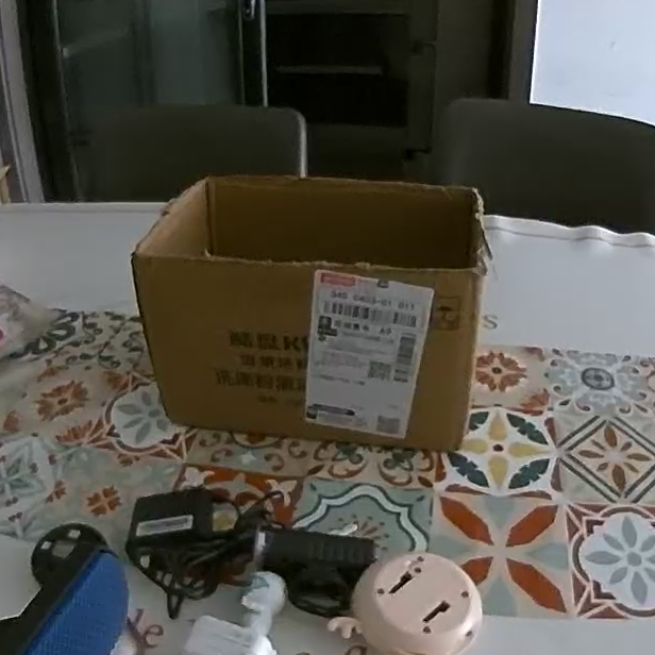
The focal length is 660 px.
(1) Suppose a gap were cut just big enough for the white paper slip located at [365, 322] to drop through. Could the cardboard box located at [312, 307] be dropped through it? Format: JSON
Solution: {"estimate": "no"}
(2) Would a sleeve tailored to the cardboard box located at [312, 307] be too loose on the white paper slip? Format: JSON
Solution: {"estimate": "yes"}
